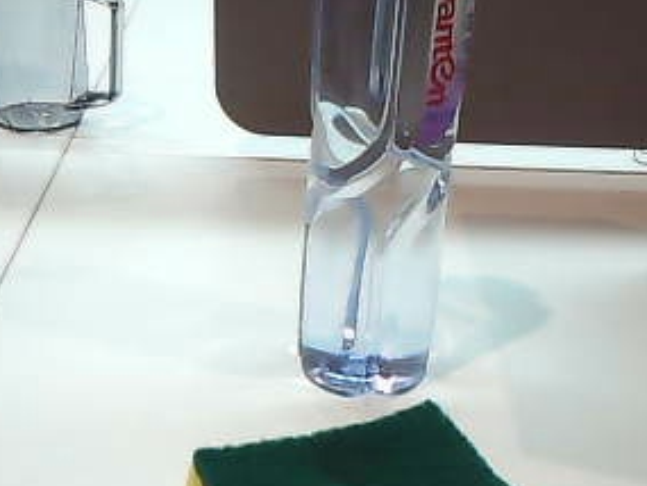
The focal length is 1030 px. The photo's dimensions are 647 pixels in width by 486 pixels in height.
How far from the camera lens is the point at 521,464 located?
0.428 meters

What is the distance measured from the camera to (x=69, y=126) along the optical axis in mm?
769

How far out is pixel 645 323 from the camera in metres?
0.547

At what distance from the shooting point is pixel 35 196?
0.658 metres

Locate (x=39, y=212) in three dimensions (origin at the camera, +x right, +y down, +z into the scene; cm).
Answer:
(-17.1, -1.8, 63.7)

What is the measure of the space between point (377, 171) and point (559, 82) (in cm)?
32.8

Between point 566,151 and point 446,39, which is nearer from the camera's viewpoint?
point 446,39

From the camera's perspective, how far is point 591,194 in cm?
71.0

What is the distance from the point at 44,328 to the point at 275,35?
27.1 cm

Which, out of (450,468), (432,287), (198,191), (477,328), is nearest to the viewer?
(450,468)

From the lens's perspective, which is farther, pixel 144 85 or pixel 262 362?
pixel 144 85

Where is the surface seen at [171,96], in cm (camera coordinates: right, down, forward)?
(-12.3, -11.8, 85.1)

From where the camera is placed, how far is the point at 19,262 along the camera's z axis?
57.6 cm

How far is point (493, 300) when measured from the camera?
561 mm

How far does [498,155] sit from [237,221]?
0.233 metres

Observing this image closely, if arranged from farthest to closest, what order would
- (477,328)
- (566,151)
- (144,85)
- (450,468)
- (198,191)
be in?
(144,85), (566,151), (198,191), (477,328), (450,468)

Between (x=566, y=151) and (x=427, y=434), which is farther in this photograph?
(x=566, y=151)

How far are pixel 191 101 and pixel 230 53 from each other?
16.3cm

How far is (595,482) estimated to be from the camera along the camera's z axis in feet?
1.377

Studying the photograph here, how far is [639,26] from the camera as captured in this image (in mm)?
690

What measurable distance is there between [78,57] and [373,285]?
1.257 feet

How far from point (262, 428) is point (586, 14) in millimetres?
391

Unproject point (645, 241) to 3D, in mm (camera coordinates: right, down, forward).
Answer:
(204, -1, 642)
